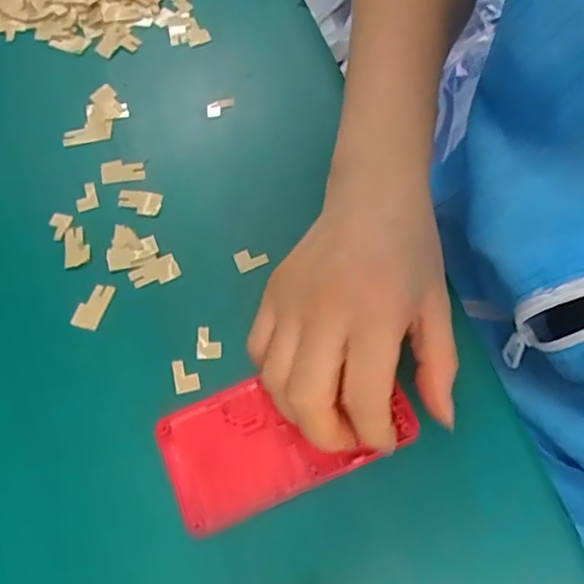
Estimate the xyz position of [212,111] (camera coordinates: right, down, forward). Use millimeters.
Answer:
(-52, -118, 405)

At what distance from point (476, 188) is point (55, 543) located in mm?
284

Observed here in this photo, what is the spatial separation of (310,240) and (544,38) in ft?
0.432

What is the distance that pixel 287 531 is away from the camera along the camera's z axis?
0.316m

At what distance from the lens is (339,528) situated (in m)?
0.316

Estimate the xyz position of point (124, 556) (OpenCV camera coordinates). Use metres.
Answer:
(-0.084, 0.132, 0.309)

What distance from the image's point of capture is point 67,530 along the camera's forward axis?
31.1 cm

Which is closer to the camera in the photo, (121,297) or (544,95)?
(544,95)

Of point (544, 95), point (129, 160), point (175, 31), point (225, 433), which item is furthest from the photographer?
point (175, 31)

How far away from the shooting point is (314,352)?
10.14 inches

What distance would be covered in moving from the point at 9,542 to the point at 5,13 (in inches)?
14.14

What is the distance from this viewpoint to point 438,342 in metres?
0.277

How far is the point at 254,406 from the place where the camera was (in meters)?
0.311

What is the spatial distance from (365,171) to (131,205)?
0.155 meters

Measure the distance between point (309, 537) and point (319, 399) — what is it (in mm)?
99

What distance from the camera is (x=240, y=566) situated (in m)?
0.310

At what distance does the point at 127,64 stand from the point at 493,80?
253 millimetres

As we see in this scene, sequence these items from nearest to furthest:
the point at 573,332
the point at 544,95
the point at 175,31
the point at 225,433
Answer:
1. the point at 573,332
2. the point at 544,95
3. the point at 225,433
4. the point at 175,31

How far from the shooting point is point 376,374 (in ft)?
0.840

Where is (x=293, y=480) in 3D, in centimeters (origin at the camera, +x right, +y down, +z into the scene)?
(0.1, 9.1, 29.9)

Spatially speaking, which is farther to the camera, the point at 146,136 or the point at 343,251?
the point at 146,136

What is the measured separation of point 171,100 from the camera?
409 millimetres
